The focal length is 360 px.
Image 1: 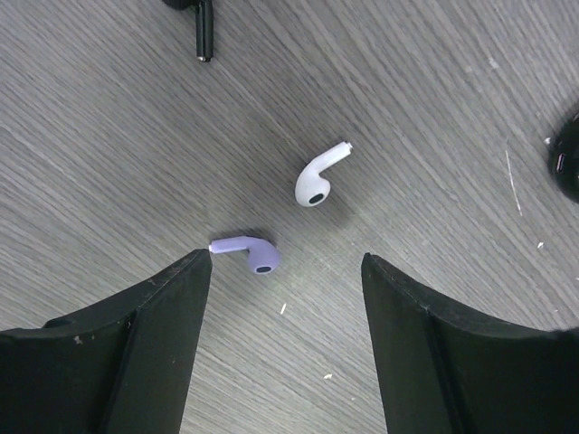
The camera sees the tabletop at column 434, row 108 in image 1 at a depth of 15.1 cm.
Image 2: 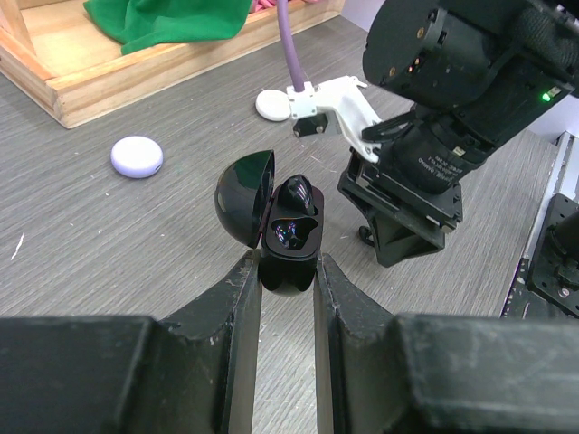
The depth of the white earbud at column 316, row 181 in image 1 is 14.7 cm.
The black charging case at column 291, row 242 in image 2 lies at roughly 11.9 cm from the camera.
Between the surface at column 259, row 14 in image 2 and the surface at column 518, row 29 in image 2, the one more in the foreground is the surface at column 518, row 29 in image 2.
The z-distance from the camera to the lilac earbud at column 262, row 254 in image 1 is 15.9 cm.
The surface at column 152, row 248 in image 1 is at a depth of 16.5 cm.
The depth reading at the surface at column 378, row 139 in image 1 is 15.4 cm.
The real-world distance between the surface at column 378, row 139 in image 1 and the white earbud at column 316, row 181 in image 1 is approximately 3.4 cm.
